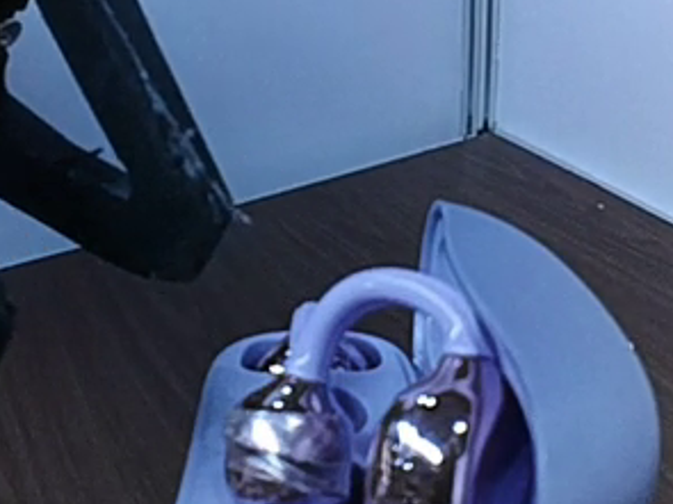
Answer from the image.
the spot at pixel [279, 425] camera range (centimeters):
7.7
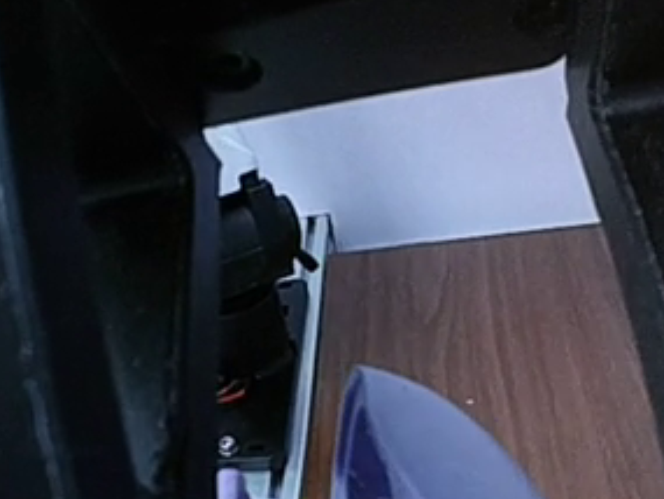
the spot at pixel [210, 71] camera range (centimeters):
9.7
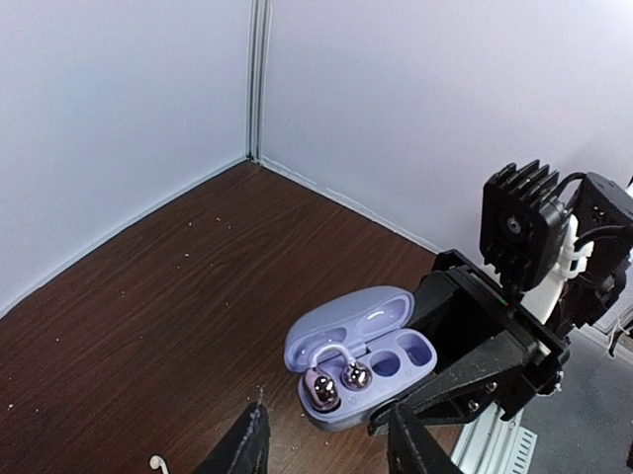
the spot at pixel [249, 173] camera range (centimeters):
79.8
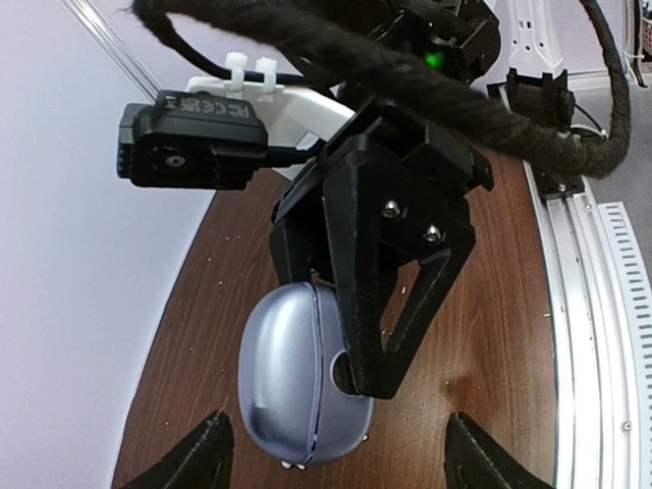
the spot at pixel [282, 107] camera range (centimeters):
13.0
